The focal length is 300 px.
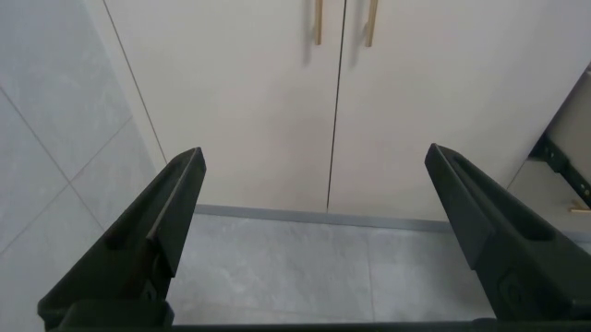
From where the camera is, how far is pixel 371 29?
0.45m

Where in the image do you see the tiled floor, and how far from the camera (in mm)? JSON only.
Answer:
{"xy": [295, 276], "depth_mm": 771}

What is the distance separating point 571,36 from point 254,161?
1.963 ft

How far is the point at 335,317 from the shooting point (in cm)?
69.6

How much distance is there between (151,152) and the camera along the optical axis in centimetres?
69.6

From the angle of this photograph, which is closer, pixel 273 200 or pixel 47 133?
pixel 47 133

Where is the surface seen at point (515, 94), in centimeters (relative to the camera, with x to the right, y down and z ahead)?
(39.3, -13.3, 51.9)

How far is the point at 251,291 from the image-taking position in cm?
74.3

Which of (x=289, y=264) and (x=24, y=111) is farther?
(x=289, y=264)

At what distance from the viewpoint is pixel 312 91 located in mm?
558

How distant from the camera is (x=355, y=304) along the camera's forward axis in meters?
0.71

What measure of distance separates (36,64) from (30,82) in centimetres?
2.9

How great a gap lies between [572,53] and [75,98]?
80.8cm

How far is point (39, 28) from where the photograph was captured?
16.71 inches

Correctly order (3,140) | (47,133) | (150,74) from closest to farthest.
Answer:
(3,140), (47,133), (150,74)

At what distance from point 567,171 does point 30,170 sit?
0.88 metres

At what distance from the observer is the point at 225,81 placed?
55.9 cm

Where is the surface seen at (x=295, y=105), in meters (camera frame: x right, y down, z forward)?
(0.003, -0.125, 0.581)
